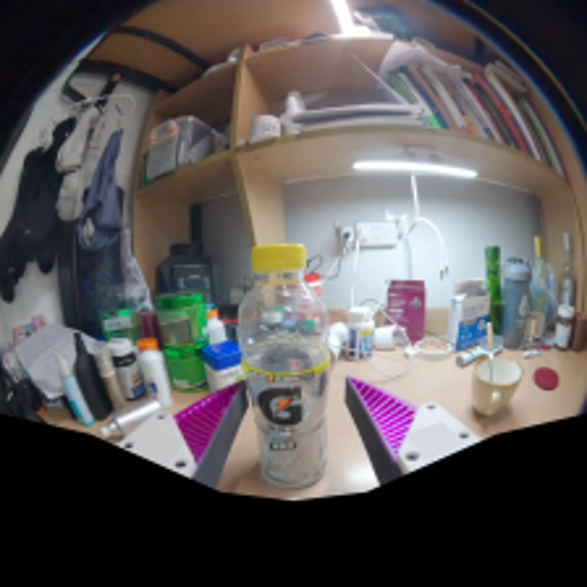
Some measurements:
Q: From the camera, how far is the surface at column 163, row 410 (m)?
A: 0.30 m or so.
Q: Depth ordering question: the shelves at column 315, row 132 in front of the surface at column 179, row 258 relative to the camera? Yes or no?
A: Yes.
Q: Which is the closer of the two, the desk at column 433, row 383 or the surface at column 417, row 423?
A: the surface at column 417, row 423
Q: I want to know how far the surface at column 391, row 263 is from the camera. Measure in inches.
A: Its depth is about 28 in.
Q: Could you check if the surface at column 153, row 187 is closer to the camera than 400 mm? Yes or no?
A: No.
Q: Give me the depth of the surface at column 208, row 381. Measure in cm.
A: Roughly 37 cm from the viewpoint.
